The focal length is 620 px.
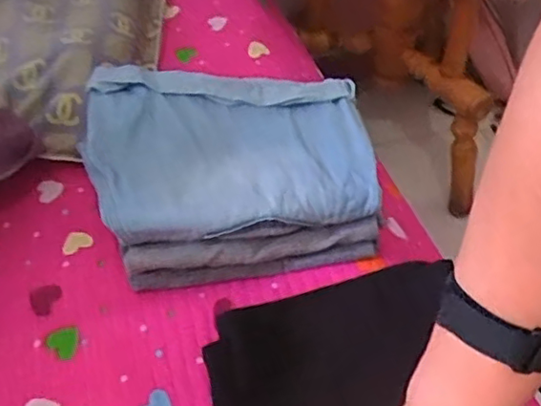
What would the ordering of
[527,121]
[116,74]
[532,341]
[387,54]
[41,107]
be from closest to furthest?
[527,121]
[532,341]
[116,74]
[41,107]
[387,54]

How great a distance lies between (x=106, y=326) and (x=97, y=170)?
0.468 feet

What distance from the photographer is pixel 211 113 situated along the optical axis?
0.64m

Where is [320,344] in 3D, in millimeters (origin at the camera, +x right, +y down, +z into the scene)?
(41, 117, 515)

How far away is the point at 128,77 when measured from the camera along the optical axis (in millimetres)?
650

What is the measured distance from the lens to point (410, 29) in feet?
3.99

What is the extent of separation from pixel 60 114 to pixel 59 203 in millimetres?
113

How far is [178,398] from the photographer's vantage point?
0.51m

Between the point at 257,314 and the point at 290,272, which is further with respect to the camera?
the point at 290,272

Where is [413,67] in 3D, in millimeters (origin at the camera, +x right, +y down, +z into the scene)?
(269, -254, 1166)

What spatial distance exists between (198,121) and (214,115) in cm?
2.0

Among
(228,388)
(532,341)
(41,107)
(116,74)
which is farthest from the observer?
(41,107)

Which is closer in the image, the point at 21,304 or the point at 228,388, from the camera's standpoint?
the point at 228,388

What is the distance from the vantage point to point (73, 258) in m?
0.62

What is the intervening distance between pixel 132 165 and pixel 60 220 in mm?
146

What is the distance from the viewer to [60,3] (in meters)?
0.83

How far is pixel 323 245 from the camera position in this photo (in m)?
0.59

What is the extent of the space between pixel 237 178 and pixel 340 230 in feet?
0.36

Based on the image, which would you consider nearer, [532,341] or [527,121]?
[527,121]

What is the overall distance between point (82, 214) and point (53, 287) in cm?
9.8

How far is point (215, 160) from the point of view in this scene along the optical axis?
597 millimetres

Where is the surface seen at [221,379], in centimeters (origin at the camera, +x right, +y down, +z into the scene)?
(-3.9, 14.1, 49.7)

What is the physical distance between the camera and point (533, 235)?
0.29 metres
